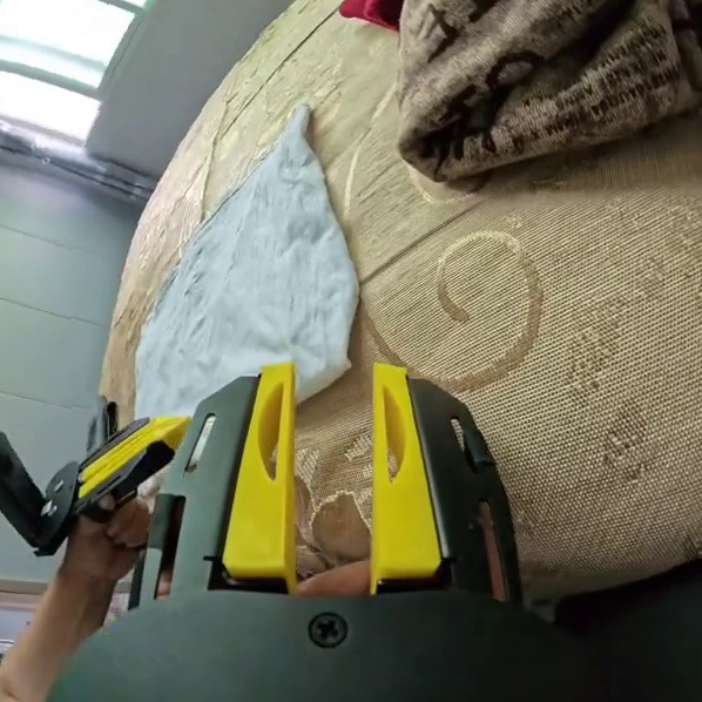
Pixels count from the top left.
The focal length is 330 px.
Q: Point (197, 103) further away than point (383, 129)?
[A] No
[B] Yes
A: [B]
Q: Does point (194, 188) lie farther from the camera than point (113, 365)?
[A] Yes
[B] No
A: [B]
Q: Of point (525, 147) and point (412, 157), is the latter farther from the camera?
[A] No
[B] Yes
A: [B]
